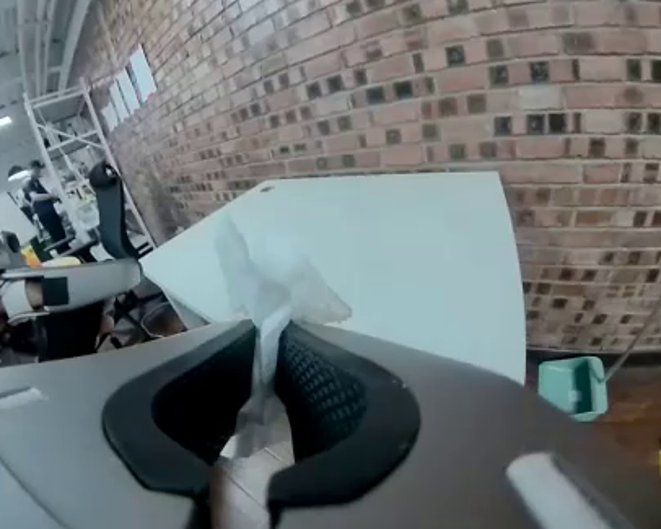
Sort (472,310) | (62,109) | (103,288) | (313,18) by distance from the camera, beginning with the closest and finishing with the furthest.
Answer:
1. (103,288)
2. (472,310)
3. (313,18)
4. (62,109)

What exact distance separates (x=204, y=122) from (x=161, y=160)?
0.613 m

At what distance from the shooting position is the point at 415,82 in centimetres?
51.0

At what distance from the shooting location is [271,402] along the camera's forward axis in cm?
11.7

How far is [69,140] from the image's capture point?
1.196 metres

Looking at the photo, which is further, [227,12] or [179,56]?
[179,56]

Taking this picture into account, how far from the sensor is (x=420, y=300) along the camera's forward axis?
337mm

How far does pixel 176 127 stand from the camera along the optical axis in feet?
3.196

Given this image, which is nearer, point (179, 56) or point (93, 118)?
point (179, 56)

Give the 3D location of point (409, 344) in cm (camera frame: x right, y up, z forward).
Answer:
(9.1, -9.2, 29.1)

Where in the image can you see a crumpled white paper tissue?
[266, 271]

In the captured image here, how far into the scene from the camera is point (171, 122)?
3.156 feet

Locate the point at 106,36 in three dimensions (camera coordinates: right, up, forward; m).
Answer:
(-1.436, 1.470, 0.706)

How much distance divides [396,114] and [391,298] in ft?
1.658

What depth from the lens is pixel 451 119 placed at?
1.771 ft

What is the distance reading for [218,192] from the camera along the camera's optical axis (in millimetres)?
1135

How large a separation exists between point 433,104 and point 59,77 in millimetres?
4384
